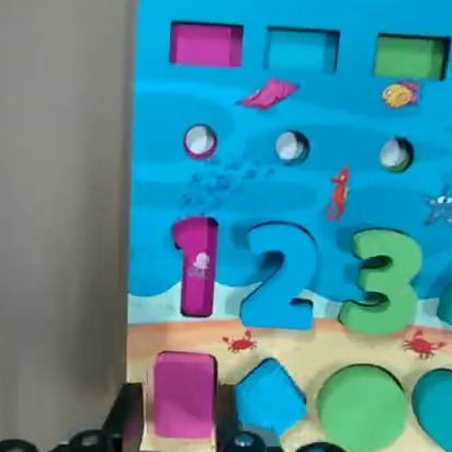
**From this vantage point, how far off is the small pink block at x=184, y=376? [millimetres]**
~174 mm.

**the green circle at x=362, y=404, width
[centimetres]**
~3.6 cm.

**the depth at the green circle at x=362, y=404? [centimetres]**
~17.5 cm.

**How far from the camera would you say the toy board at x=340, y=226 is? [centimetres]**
~16.7 cm.

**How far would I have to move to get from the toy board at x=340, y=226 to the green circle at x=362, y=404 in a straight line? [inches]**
~2.9 in.

